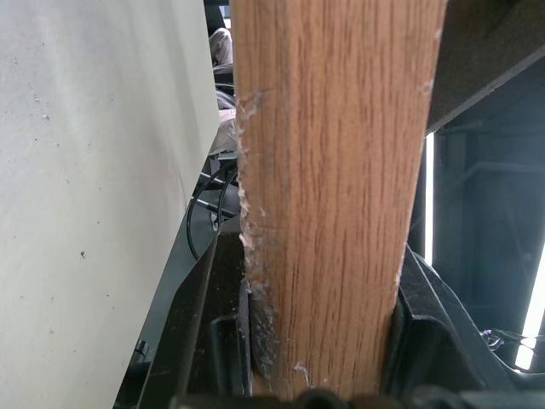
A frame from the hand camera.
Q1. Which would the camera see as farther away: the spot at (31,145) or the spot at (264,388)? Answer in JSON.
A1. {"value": "spot at (31,145)"}

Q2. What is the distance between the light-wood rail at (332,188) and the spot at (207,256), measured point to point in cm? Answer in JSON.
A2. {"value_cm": 3.3}

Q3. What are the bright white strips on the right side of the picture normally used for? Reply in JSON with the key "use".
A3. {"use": "lighting a room"}

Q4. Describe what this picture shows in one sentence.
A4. A close-up from a gripper's camera shows a brown piece of wood with a rough, chipped edge between black gripper fingers, with a pale surface on the left and a dim room with bright strip lights on the right.

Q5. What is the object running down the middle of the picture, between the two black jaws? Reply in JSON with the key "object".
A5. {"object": "wooden block"}

